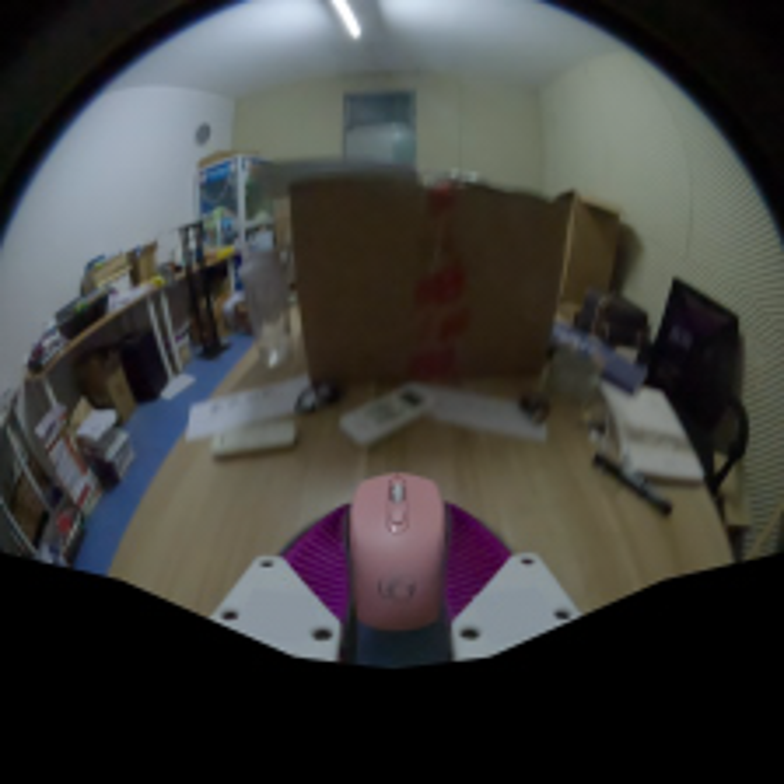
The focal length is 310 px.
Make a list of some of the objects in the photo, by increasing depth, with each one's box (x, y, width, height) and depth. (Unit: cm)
- white remote control: [214, 420, 84, 38], 37.0 cm
- cardboard box: [290, 175, 277, 210], 40.1 cm
- white paper sheet: [186, 374, 126, 67], 42.0 cm
- white remote control: [340, 385, 94, 59], 42.4 cm
- white paper sheet: [413, 385, 133, 56], 42.6 cm
- clear plastic bottle: [238, 231, 52, 137], 46.7 cm
- cardboard box: [556, 192, 64, 112], 151.6 cm

